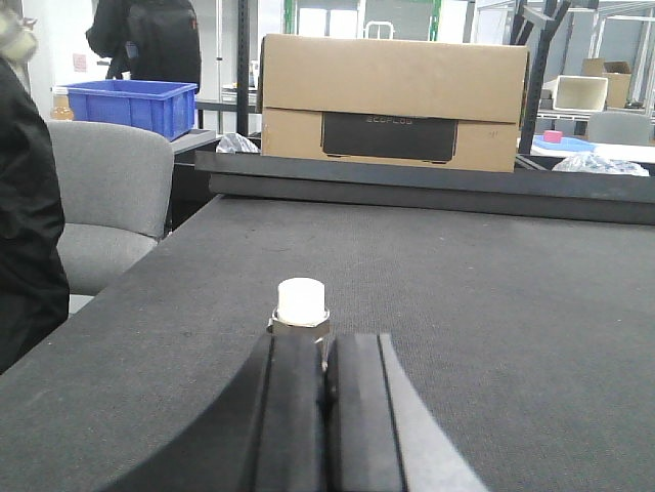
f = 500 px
* **blue bin position in the image:** (128, 104)
* **the grey chair @ (107, 204) depth:** 102.8 centimeters
* **cardboard box position in the image:** (395, 104)
* **measured depth of the surface at (530, 437):** 34.6 centimeters
